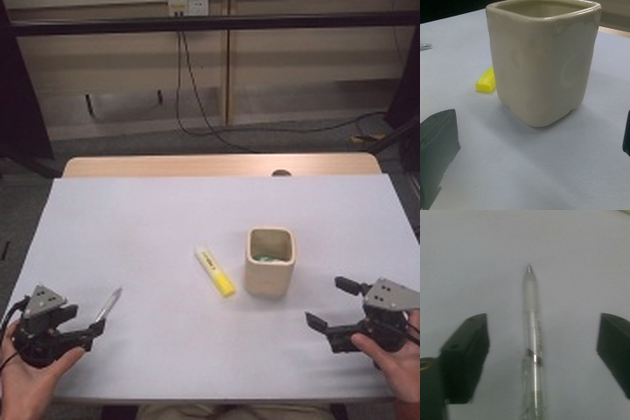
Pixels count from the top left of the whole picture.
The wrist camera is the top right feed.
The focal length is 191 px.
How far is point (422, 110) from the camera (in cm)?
22.6
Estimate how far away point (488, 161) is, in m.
0.17
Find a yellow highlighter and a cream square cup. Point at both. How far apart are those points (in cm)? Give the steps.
Yellow highlighter: at (487, 80), depth ~ 24.7 cm
Cream square cup: at (541, 61), depth ~ 14.2 cm
Difference in the image plane ~ 5.9 cm
Depth difference = 24.7 - 14.2 = 10.5 cm
Total distance = sqrt(difference in the image plane**2 + depth difference**2) = sqrt(5.9**2 + 10.5**2) = 12.0 cm
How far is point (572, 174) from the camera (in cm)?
15.4
